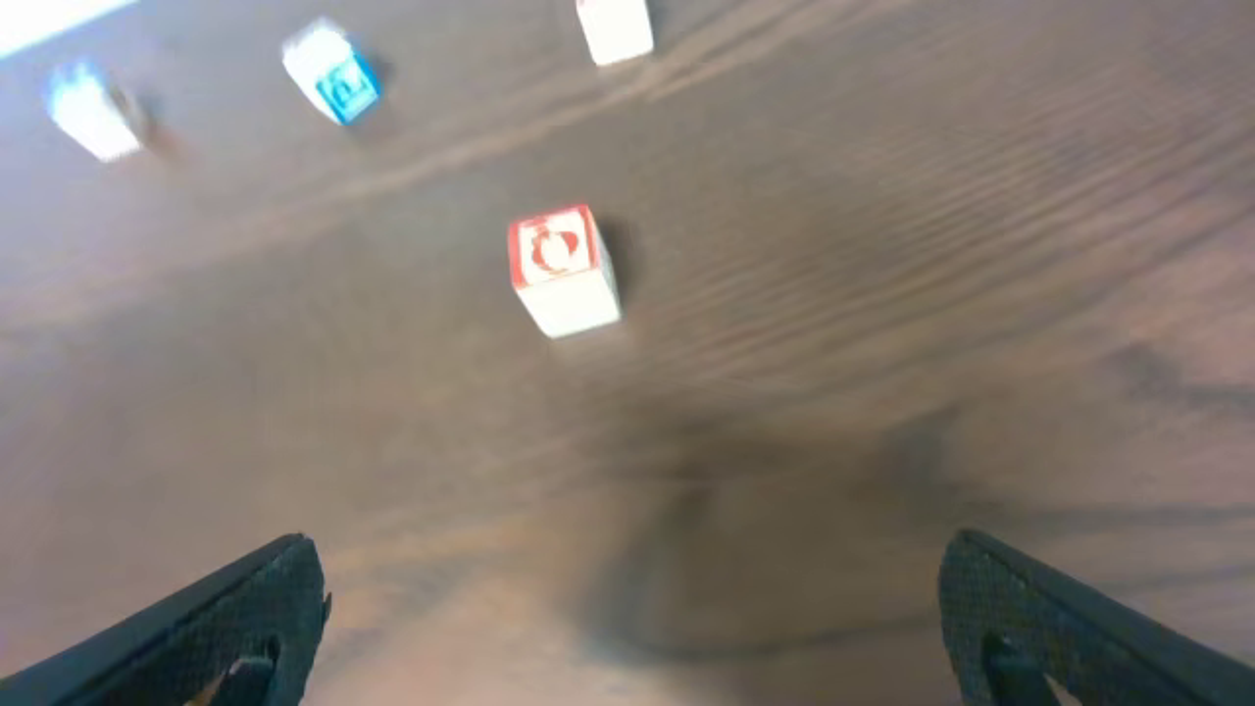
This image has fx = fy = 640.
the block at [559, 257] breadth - 3.3 cm
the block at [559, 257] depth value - 21.7 cm
